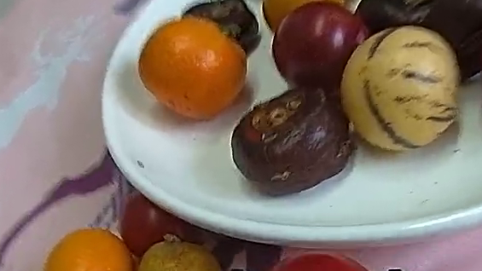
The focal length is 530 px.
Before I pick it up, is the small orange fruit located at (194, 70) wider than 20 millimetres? Yes
